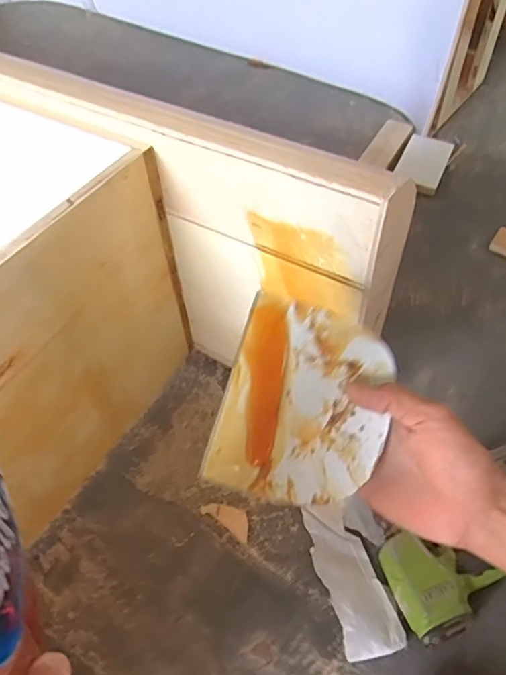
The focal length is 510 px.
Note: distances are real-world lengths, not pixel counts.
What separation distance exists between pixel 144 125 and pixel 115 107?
41mm

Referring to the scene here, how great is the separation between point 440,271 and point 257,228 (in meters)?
0.50

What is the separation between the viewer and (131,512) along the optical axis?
0.64 meters

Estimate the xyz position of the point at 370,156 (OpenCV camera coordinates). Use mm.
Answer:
(238, -369, 1042)

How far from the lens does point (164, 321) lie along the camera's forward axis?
66.1 cm

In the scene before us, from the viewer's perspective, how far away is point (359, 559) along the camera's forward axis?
23.45 inches

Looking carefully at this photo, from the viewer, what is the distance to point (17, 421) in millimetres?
492

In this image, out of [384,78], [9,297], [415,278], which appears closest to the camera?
[9,297]

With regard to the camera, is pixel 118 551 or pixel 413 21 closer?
pixel 118 551

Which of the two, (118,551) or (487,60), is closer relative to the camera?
(118,551)

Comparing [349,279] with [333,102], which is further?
[333,102]

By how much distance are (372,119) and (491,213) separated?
356 mm

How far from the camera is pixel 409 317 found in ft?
2.63

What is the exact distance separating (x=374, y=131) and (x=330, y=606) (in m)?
0.93

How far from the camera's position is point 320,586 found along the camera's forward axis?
0.58 metres

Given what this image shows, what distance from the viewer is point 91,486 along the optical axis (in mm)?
669

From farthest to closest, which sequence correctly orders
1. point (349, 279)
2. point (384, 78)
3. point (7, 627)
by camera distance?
point (384, 78)
point (349, 279)
point (7, 627)

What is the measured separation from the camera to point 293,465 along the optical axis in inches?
14.42

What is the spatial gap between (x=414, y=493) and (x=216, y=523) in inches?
13.07

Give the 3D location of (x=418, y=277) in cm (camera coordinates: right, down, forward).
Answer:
(28.2, -10.2, 87.3)

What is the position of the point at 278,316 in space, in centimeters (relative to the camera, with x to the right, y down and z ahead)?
(2.0, -1.6, 39.8)

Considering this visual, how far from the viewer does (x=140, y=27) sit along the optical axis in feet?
4.95

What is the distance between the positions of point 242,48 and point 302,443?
1.34 m
